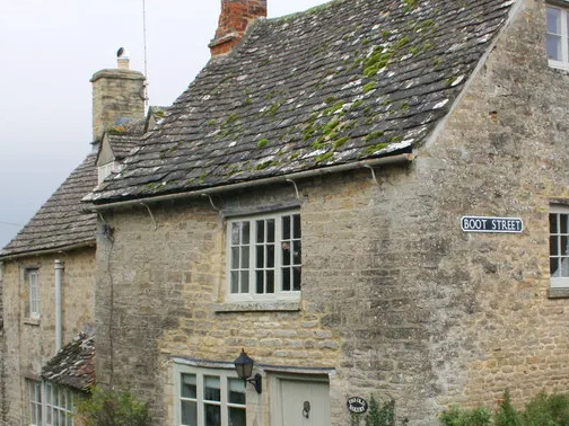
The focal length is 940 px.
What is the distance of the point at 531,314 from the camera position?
13.2 meters

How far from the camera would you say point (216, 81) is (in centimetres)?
1910

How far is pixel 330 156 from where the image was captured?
13.1 metres

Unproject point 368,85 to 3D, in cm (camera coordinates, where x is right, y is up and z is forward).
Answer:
(129, 195, 1443)

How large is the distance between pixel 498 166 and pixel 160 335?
657 cm

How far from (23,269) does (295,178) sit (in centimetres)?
1263

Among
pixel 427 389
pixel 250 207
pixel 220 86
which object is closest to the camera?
pixel 427 389

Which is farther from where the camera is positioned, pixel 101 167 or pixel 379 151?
pixel 101 167

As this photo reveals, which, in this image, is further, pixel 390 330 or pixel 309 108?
pixel 309 108

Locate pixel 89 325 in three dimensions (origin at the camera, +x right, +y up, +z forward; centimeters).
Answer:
(-426, -246, 2064)

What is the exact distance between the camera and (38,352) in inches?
898

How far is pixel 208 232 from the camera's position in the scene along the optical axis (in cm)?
1534

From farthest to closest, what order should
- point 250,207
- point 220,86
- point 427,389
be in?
point 220,86 → point 250,207 → point 427,389

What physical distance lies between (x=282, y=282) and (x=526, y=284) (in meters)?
3.62

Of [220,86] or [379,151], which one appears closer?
[379,151]

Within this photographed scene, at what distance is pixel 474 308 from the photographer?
12.5 meters

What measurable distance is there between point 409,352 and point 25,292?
1448 cm

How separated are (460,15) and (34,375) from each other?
554 inches

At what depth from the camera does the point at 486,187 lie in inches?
509

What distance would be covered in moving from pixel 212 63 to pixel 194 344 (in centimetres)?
722

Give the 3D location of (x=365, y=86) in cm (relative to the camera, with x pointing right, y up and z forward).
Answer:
(124, 194, 1449)

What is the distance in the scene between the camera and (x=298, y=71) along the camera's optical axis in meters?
16.8

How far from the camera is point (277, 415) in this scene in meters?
14.2
